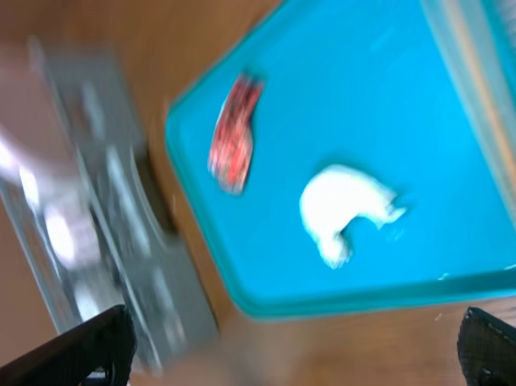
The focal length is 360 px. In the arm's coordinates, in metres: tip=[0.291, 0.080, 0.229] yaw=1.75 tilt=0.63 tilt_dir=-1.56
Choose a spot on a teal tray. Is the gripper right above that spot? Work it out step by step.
Teal tray: at (367, 105)
Where the gripper would land: (474, 160)
Error right in the picture ≈ -0.094 m
Error up in the picture ≈ 0.037 m
Picture right, in the arm's axes = (cos(yaw), sin(yaw)) = (cos(1.75), sin(1.75)) = (-0.178, 0.984)
Picture up, in the arm's axes = (-sin(yaw), cos(yaw)) = (-0.984, -0.178)
Move = error right * picture right + error up * picture up = -0.094 * (-0.178, 0.984) + 0.037 * (-0.984, -0.178) = (-0.020, -0.099) m
New position = tip + move = (0.291, 0.080) + (-0.020, -0.099) = (0.271, -0.019) m
Distance to move = sqrt((-0.020)^2 + (-0.099)^2) = 0.101 m
Lined up (within 0.02 m)? 0.101 >= 0.02, so no
